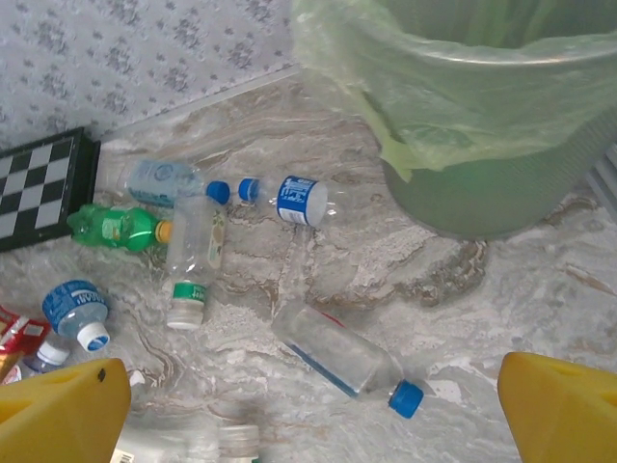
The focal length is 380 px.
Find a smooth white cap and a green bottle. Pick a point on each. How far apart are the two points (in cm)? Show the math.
Smooth white cap: at (93, 337), depth ≈ 45.1 cm
Green bottle: at (133, 229), depth ≈ 49.4 cm
Offset across the image ≈ 13.4 cm
Depth offset = 49.4 - 45.1 = 4.3 cm
Distance = √(offset across the image² + depth offset²) = √(13.4² + 4.3²) = 14.1 cm
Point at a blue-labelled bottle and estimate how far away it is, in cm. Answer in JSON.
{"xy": [75, 311], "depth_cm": 45.8}
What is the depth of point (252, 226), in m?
0.512
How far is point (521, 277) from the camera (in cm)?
40.2
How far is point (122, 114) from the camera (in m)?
0.660
